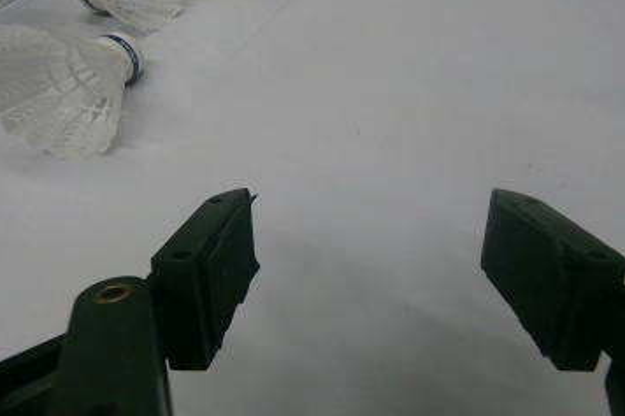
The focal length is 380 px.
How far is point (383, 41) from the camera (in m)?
0.23
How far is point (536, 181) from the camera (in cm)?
15.0
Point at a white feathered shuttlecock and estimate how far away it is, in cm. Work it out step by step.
Position in the image: (58, 74)
Edges: (47, 147), (55, 31)
Apparent size = √((55 - 47)² + (147 - 31)²) = 116 px
True size ≈ 5.5 cm
Depth = focal length · true size / apparent size = 380 · 5.5 / 116 = 18.0 cm
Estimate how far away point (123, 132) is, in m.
0.20
